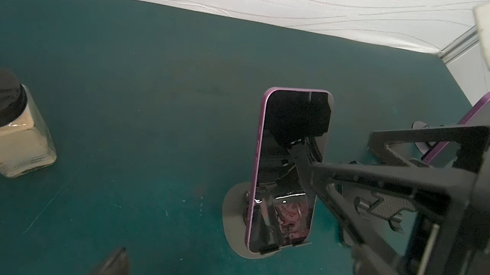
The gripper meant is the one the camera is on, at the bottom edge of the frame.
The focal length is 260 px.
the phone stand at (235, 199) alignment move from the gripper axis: 0.2 centimeters to the left / 14.0 centimeters down
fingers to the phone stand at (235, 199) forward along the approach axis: 17.8 centimeters
